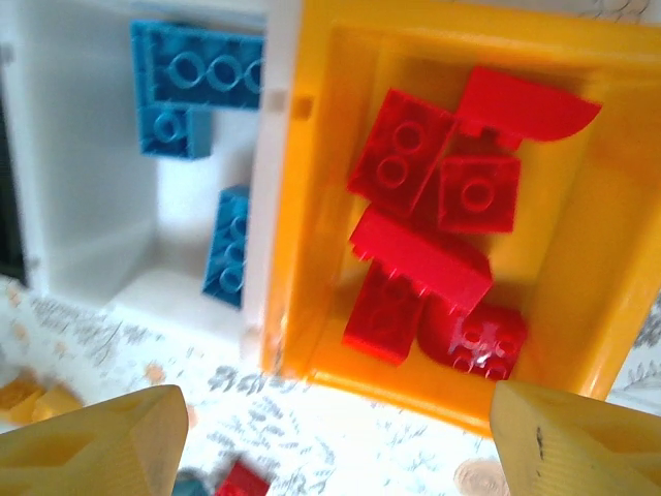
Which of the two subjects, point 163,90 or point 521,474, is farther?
point 163,90

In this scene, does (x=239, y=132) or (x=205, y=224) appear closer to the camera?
(x=239, y=132)

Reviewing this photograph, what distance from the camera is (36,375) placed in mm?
345

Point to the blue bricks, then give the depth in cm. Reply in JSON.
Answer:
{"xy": [197, 72], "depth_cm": 17.5}

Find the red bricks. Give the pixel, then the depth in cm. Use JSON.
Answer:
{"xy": [413, 259], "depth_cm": 17.7}

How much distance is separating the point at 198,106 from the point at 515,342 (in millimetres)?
183

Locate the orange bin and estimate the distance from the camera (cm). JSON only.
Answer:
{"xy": [290, 259], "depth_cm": 14.5}

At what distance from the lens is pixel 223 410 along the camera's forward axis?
29.4 cm

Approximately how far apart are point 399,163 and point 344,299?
8.8 cm

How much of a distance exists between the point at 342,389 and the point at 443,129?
0.429 ft

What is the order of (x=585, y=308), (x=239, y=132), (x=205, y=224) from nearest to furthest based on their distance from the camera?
(x=585, y=308)
(x=239, y=132)
(x=205, y=224)

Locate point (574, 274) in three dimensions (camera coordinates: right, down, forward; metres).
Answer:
(0.094, 0.010, 0.155)

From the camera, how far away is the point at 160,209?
0.246 m

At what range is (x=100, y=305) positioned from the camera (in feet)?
0.727

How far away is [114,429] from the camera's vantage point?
70 mm

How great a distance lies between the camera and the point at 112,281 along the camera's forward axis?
0.738 feet

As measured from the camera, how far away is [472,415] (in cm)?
18.8

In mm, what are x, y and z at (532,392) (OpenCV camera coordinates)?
(41, 30, 82)

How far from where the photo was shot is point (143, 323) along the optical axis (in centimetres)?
23.0

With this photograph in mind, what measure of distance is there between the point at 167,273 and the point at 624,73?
0.799 feet

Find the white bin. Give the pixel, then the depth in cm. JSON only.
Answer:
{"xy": [94, 228], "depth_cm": 20.4}
